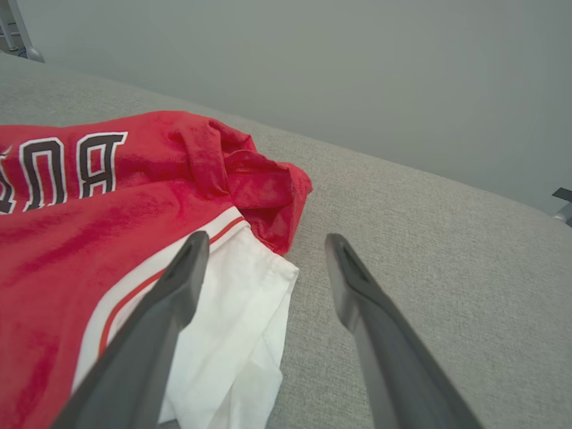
Operator: between the garment seen at (24,238) and the surface at (154,87) which is further from camera
Robot: The surface at (154,87)
Operator: How far would I have to move to get from the surface at (334,207) to the garment seen at (24,238) in a straight line?
Robot: 23.6 centimeters
Operator: farther from camera: the surface at (481,227) or the surface at (491,381)?
Robot: The surface at (481,227)
